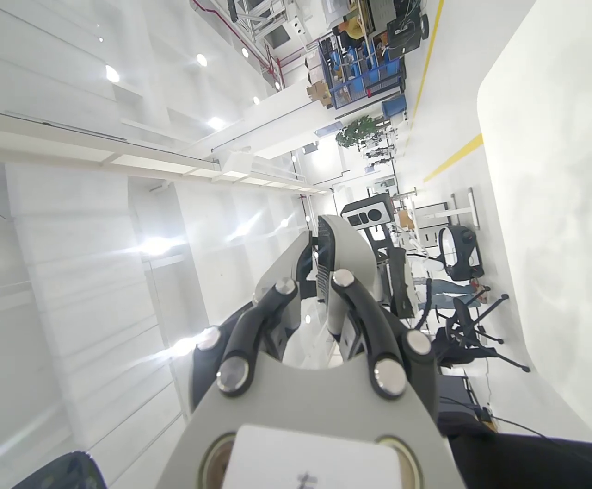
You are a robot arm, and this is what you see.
1. Tell me if the point at (196, 137) is beyond 10 m from the camera. Yes or no?
No
2. From the camera, how far is the point at (408, 56)?
3.72 m
3. ok so the point at (102, 376) and the point at (153, 78), which one is further away from the camera in this shot
The point at (153, 78)
